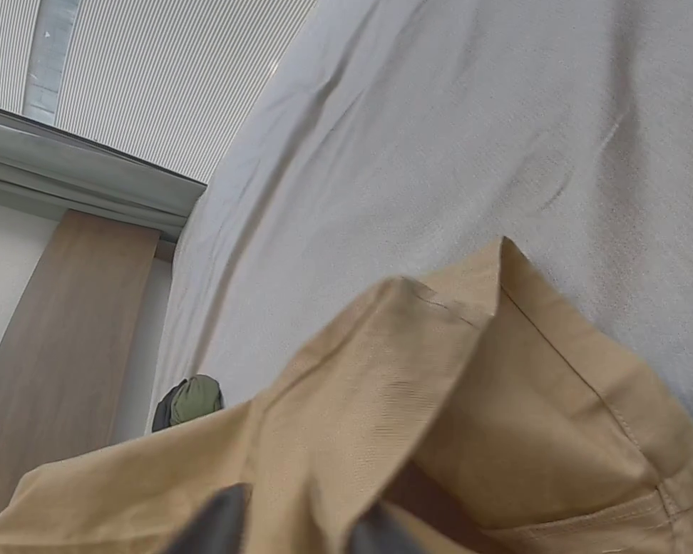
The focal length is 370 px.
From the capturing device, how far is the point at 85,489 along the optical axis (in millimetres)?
163

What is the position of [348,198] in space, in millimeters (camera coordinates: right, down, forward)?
(3, -79, 372)

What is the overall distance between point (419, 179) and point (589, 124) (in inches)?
5.27

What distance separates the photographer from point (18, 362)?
783 millimetres

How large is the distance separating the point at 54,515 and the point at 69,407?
0.909m

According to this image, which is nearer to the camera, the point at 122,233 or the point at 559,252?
the point at 559,252

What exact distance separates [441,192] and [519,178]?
0.063 m

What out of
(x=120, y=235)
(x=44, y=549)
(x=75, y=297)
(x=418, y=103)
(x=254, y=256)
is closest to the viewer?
(x=44, y=549)

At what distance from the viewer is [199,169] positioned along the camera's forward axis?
4.282 ft

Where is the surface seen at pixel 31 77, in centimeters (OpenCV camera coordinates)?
(-106.2, -71.9, 91.2)

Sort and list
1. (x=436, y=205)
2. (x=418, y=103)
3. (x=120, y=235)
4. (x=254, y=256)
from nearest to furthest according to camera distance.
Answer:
(x=436, y=205), (x=418, y=103), (x=254, y=256), (x=120, y=235)

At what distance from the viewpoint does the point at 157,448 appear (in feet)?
0.611

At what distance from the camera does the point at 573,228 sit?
17.3cm

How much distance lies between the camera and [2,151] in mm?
902

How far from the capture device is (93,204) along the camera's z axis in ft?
3.842

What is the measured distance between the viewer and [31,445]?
0.686 meters

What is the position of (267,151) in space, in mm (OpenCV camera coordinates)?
(-156, -255, 720)

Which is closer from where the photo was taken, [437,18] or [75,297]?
[437,18]

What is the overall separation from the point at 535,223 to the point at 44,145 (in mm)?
1435

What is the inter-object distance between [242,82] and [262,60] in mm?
97

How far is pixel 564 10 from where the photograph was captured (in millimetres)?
205

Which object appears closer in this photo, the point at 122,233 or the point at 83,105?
the point at 83,105

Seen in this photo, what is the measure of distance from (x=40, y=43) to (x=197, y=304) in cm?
106.9
